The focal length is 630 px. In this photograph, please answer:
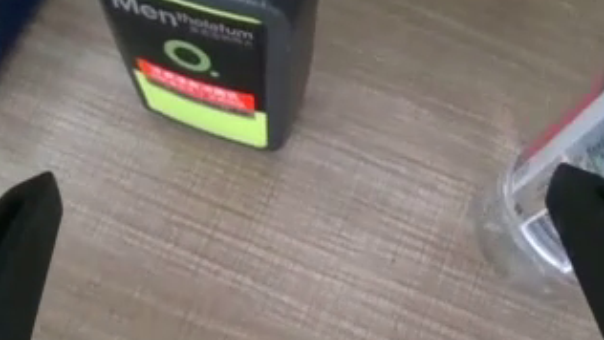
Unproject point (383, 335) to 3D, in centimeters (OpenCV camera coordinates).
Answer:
(3.0, 6.2, 23.3)

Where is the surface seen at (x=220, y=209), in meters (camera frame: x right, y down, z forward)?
(-0.032, 0.016, 0.246)

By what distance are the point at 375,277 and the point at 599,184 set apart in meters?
0.137

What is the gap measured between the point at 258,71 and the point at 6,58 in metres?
0.133

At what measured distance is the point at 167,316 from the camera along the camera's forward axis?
9.03 inches

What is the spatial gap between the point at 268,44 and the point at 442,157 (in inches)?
4.40

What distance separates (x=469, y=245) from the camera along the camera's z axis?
0.250 meters

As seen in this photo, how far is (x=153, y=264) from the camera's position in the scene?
23.6 centimetres

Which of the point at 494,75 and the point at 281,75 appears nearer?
the point at 281,75

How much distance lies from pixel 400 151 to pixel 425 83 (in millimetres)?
34

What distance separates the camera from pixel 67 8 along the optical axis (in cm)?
27.2

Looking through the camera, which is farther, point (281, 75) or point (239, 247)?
point (239, 247)

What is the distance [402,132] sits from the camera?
0.264 metres

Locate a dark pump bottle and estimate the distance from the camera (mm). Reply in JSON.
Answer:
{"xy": [207, 14], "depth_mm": 170}

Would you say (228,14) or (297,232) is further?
(297,232)

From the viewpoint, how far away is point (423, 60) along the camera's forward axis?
27.7 cm

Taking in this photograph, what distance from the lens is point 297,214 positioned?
248 mm

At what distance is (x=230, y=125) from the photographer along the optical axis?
0.235 meters
